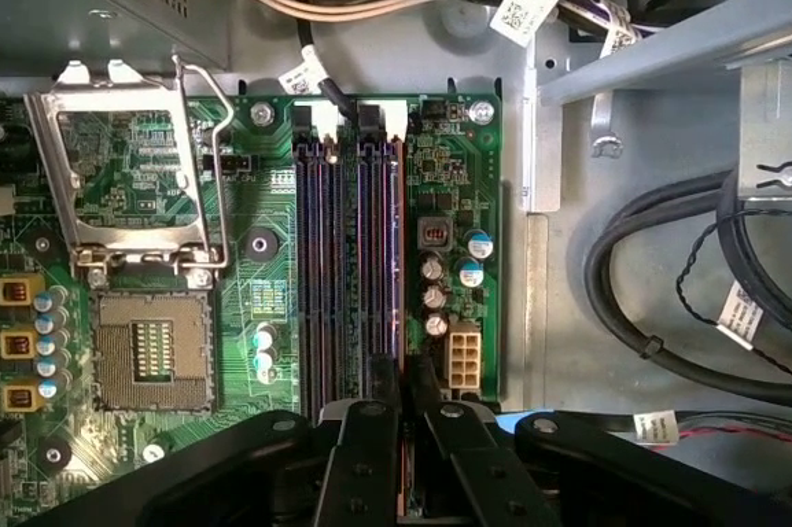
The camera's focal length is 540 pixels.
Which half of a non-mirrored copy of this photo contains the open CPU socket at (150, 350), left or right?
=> left
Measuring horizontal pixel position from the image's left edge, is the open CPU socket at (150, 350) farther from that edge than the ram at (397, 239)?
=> no
